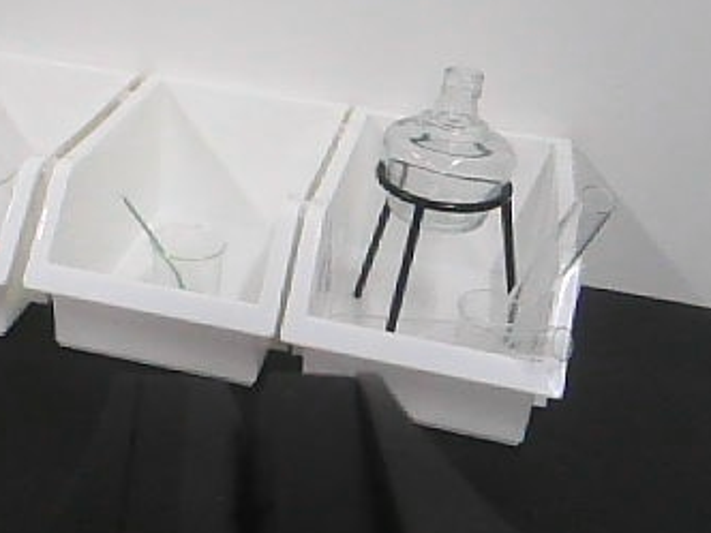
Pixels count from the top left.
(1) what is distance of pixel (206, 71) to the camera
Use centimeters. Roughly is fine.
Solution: That's 77 cm.
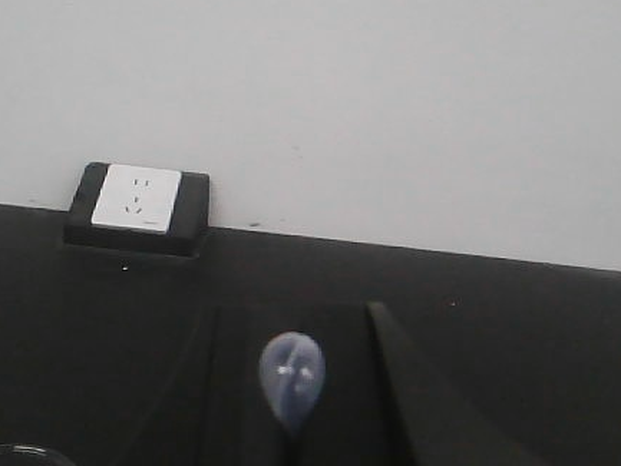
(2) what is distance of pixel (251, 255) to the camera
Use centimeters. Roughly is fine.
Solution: That's 80 cm.
